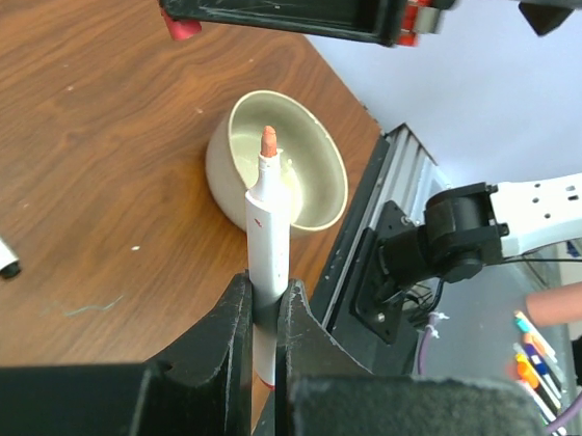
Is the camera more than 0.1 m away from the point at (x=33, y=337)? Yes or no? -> Yes
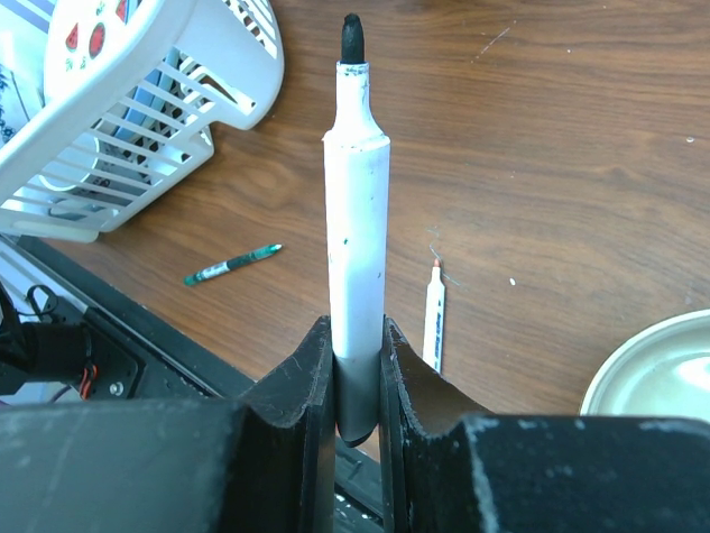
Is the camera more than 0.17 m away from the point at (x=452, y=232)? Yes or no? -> Yes
